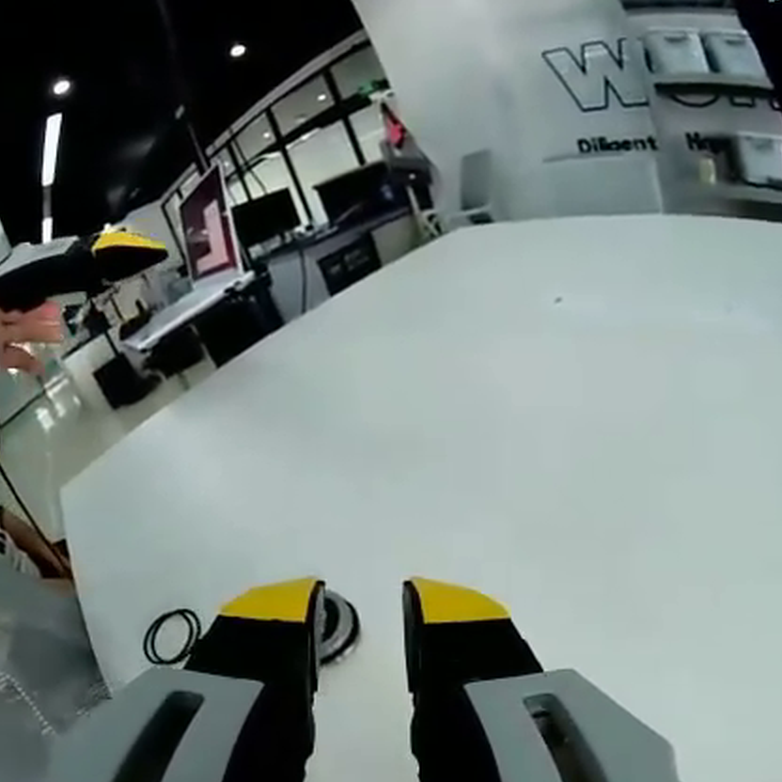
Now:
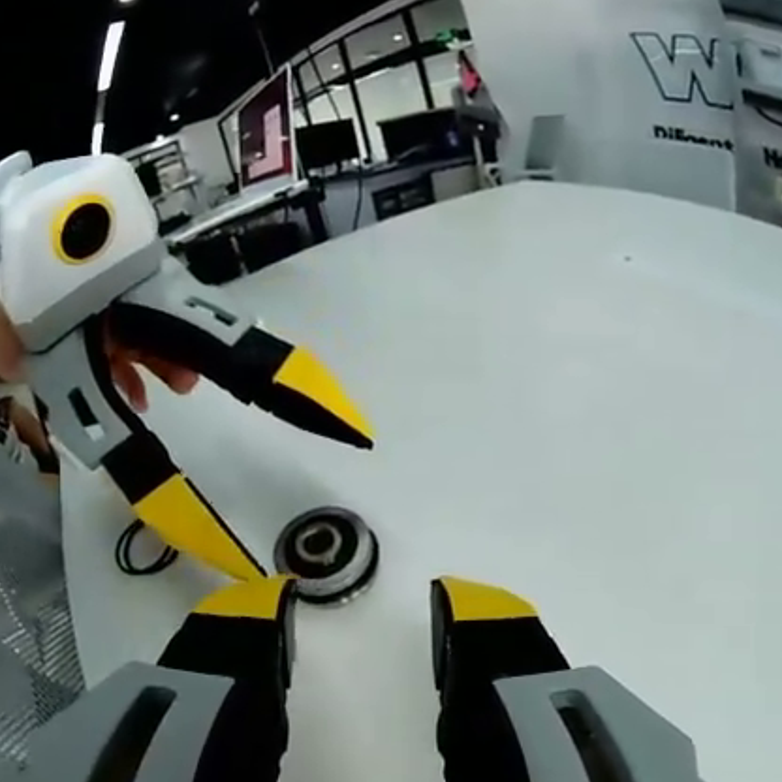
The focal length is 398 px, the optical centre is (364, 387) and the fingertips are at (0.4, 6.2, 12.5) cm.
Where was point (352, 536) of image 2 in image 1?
[335, 610]
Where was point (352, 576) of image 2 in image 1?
[340, 639]
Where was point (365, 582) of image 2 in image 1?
[351, 642]
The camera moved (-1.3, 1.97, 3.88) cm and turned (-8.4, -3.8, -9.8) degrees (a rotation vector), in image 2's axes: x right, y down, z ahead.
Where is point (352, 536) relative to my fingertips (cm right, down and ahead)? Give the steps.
Match in image 1: (335, 610)
Lens distortion: too large to triangulate
Depth: about 15.1 cm
Right of the camera: about -0.5 cm
Down from the camera: about 6.0 cm
From the fingertips = (right, down, depth) - fingertips = (-0.5, 6.0, 15.1) - (0.4, 6.2, 12.5) = (-0.9, -0.2, 2.6) cm
Between the fingers? no
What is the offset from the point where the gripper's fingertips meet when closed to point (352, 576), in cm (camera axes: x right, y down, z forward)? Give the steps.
Match in image 1: (340, 639)
Lens distortion: too large to triangulate
Depth: about 14.0 cm
Right of the camera: about -0.5 cm
Down from the camera: about 7.2 cm
From the fingertips = (right, down, depth) - fingertips = (-0.5, 7.2, 14.0) - (0.4, 6.2, 12.5) = (-0.9, 1.0, 1.5) cm
Between the fingers? maybe
